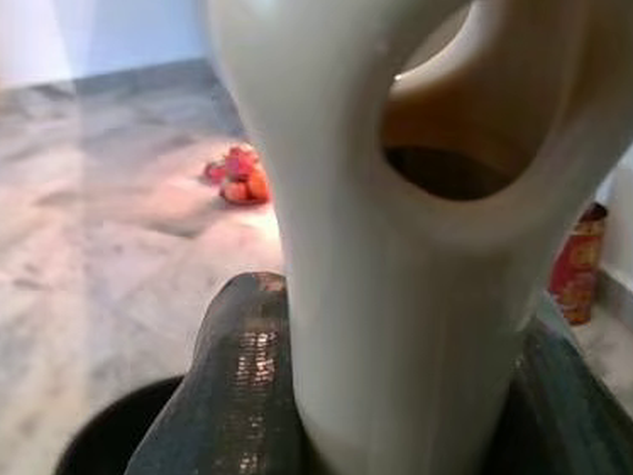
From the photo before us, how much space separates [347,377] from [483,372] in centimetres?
1.2

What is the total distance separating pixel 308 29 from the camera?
0.172 feet

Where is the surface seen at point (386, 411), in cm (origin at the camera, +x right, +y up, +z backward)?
(0.6, -1.5, -5.9)

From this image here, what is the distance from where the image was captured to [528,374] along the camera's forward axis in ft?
0.236

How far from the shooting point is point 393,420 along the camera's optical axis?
0.196 ft

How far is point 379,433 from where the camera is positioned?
0.199 feet

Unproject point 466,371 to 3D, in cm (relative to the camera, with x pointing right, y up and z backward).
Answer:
(1.3, -1.1, -5.8)

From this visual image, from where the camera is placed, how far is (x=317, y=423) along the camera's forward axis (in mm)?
63

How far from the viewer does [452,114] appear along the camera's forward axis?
64 mm

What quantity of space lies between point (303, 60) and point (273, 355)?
0.031m

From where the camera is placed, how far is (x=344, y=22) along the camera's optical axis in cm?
5.1

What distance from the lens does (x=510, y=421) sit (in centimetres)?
7.0

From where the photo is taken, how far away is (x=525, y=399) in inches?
2.76

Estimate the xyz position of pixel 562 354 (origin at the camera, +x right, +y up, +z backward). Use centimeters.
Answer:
(2.7, -1.3, -7.5)
